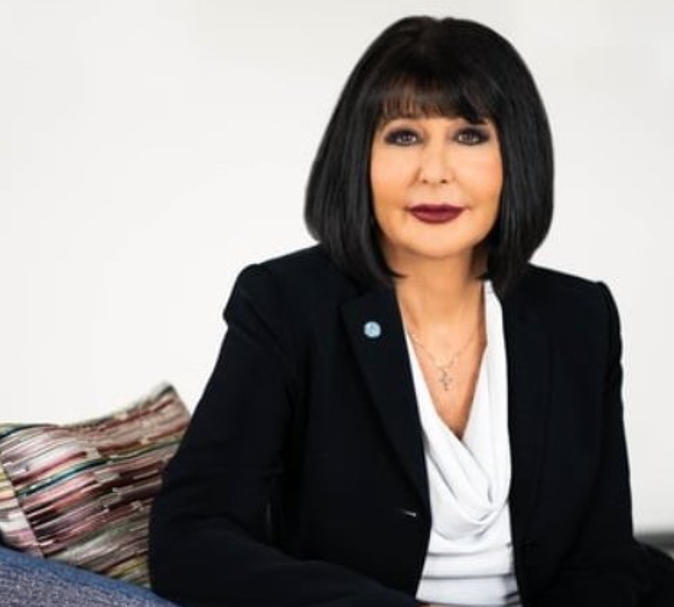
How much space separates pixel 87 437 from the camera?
7.31ft

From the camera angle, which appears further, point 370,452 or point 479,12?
point 479,12

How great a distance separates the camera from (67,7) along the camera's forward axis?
396 cm

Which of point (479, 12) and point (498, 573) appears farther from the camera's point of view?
point (479, 12)

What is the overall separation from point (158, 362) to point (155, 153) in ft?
1.69

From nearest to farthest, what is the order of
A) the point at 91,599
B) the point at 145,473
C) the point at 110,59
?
1. the point at 91,599
2. the point at 145,473
3. the point at 110,59

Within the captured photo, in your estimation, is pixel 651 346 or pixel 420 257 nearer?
pixel 420 257

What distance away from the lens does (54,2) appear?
13.0 feet

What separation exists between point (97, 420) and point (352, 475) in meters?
0.47

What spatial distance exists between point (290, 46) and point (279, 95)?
12 centimetres

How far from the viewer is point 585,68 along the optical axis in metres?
4.18

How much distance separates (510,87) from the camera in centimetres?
206

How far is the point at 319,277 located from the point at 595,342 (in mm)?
395

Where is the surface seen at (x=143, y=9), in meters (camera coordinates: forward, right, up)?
(3.99, -0.47, 0.72)

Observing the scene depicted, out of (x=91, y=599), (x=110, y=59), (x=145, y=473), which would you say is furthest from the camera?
(x=110, y=59)

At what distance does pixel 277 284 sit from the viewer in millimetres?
2082

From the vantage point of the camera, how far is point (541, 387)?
2.14m

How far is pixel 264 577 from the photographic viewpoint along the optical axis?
184cm

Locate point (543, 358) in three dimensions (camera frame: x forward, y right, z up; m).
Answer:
(2.16, 0.27, -0.07)

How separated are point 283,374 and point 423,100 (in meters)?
0.38

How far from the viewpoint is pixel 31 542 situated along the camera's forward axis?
80.9 inches

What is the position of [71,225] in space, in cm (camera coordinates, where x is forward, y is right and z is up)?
(399, -65, 19)

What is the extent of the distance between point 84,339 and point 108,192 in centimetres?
37
